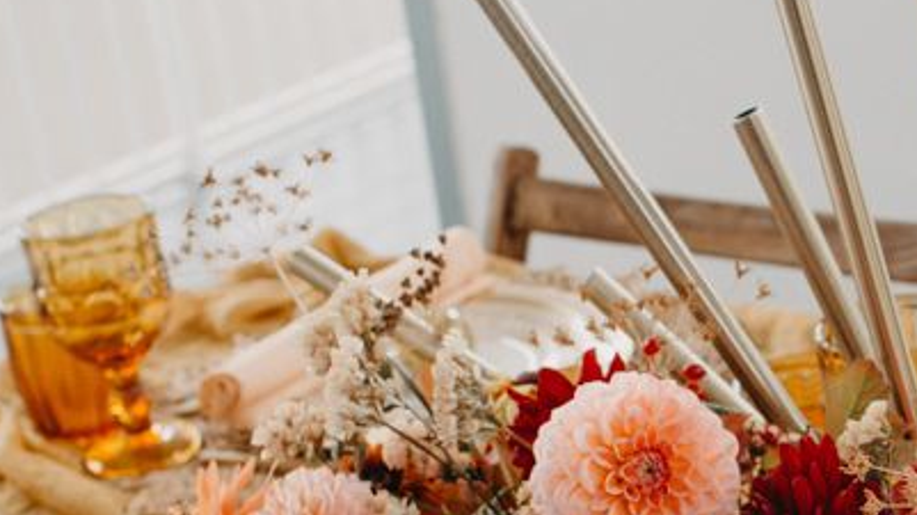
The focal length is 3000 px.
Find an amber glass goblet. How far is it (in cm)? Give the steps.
Pixel: (110, 319)
Endpoints: (81, 200), (145, 472)
Size in pixels = sqrt((145 - 81)**2 + (472 - 200)**2) = 279 px
True size ~ 17.3 cm
Distance = focal length * true size / size in pixels = 3000 * 17.3 / 279 = 186.0 cm
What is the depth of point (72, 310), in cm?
185.0
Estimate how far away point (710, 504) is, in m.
1.274
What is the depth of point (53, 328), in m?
1.863
